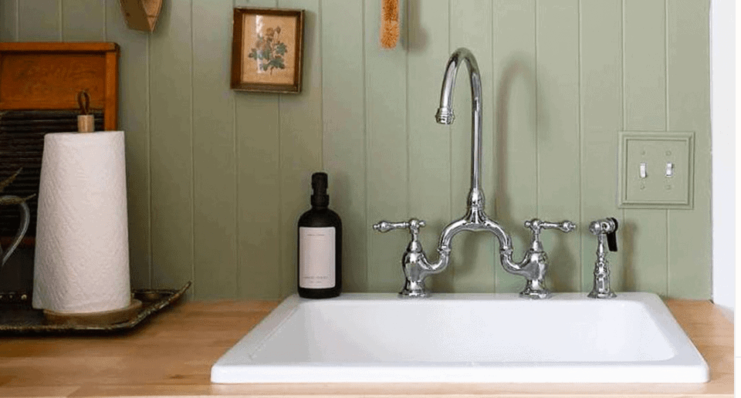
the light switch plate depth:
8 feet.
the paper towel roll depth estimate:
7 feet.
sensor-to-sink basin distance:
8 feet.
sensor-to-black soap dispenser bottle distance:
8 feet.
